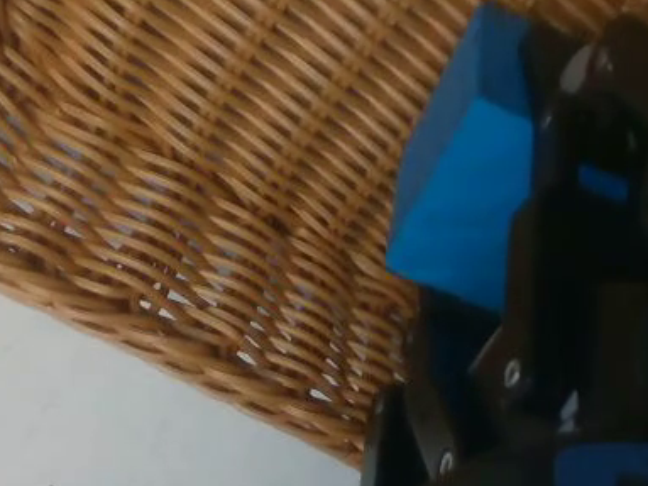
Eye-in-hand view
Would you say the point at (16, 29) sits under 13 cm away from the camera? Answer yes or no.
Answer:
no
